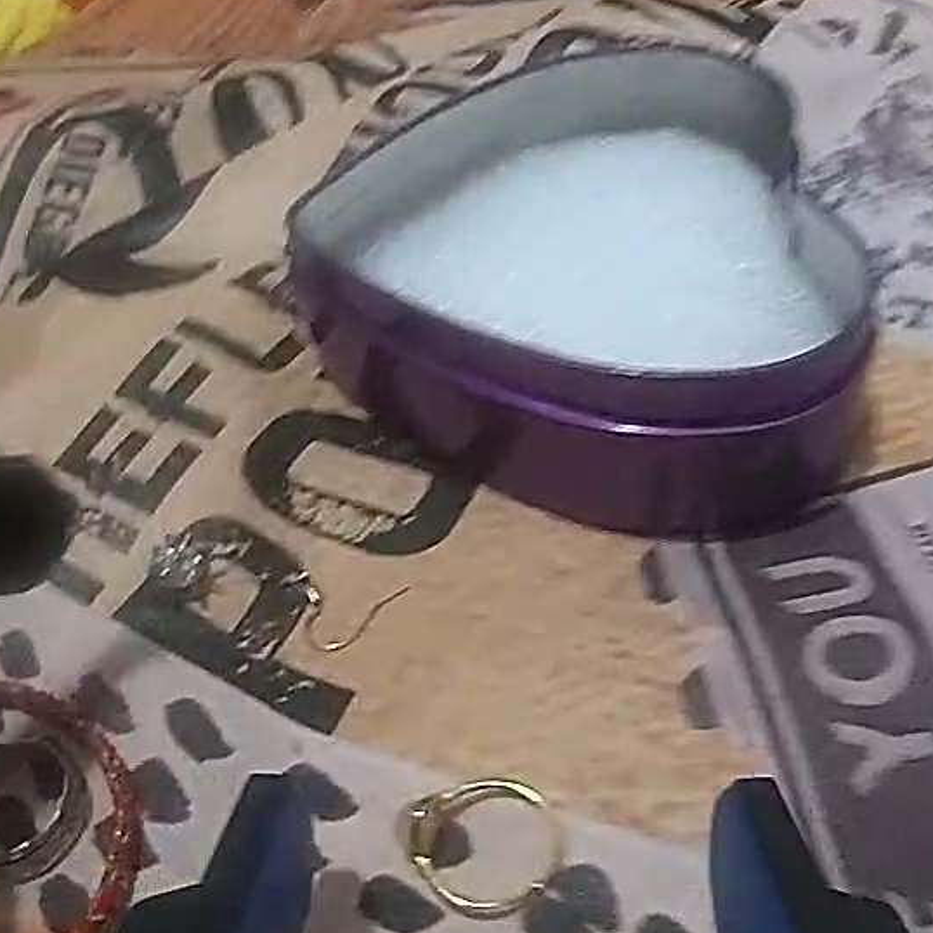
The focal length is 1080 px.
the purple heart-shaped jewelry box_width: 8.5 centimetres
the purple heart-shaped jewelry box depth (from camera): 15.7 centimetres
